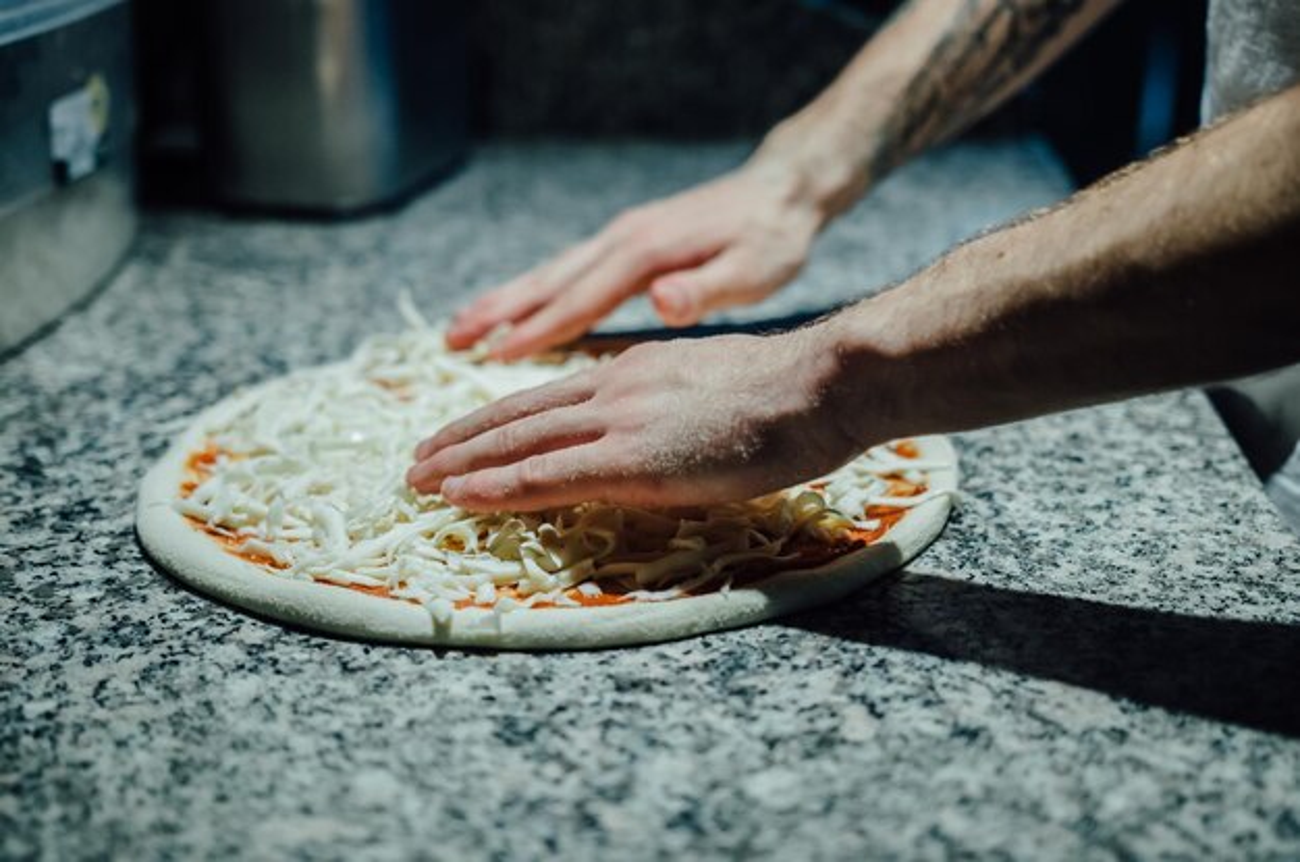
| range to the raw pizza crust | 828 mm |
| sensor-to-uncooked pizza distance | 860 mm |
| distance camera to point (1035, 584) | 879 mm |
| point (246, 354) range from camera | 1174 mm |
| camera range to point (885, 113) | 1168 mm |
